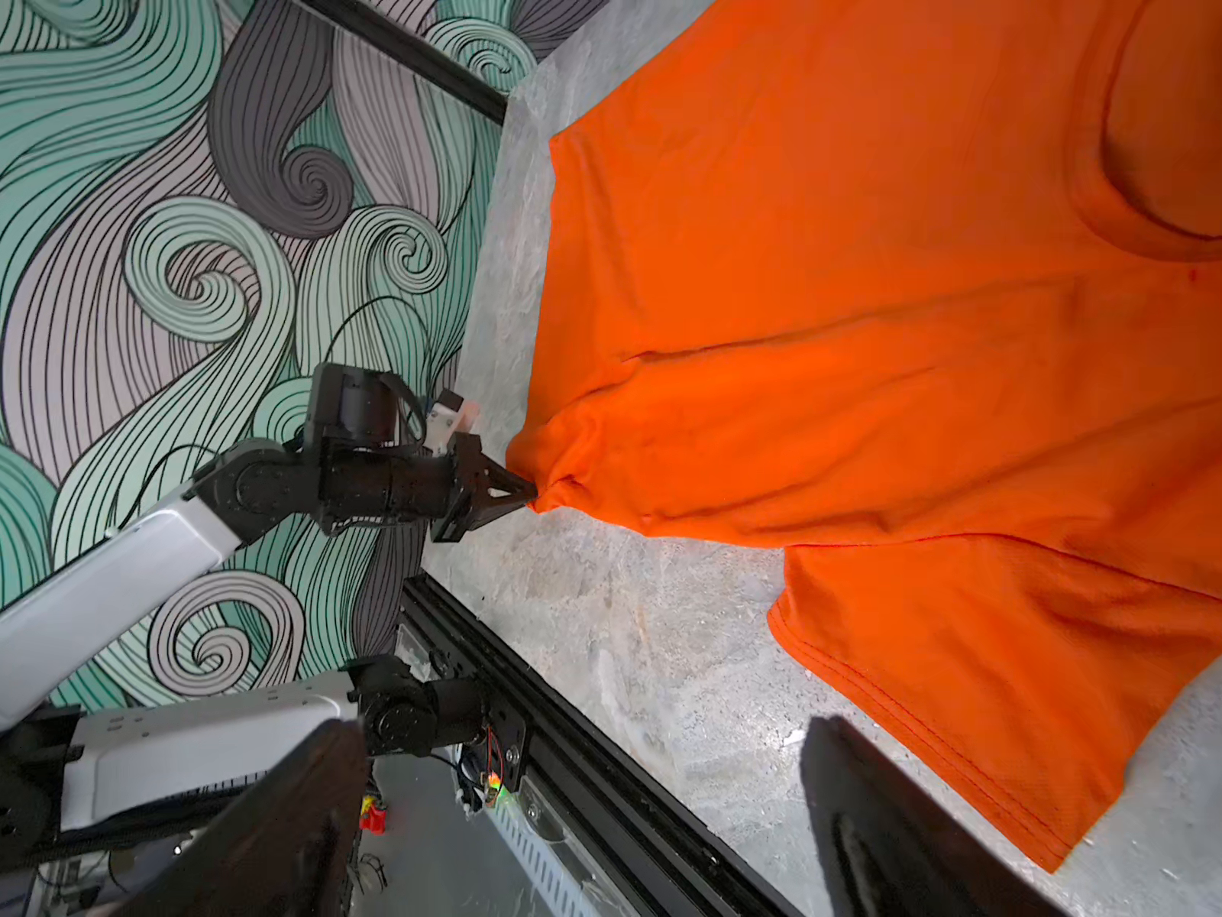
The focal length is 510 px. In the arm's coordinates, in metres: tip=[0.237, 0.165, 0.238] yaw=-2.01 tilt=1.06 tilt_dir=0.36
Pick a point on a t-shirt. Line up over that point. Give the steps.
T-shirt: pixel (914, 341)
Where the gripper would land: (974, 638)
Offset right in the image: about -0.012 m
Offset up in the image: about 0.141 m
Image right, in the arm's axes = (cos(yaw), sin(yaw)) = (cos(-2.01), sin(-2.01)) = (-0.425, -0.905)
Image up, in the arm's axes = (-sin(yaw), cos(yaw)) = (0.905, -0.425)
Move = offset right * image right + offset up * image up = -0.012 * (-0.425, -0.905) + 0.141 * (0.905, -0.425) = (0.133, -0.049) m
New position = tip + move = (0.237, 0.165) + (0.133, -0.049) = (0.370, 0.116) m
Length of the move = sqrt(0.133^2 + (-0.049)^2) = 0.142 m
Lined up before moving (within 0.02 m)? 0.142 >= 0.02, so no
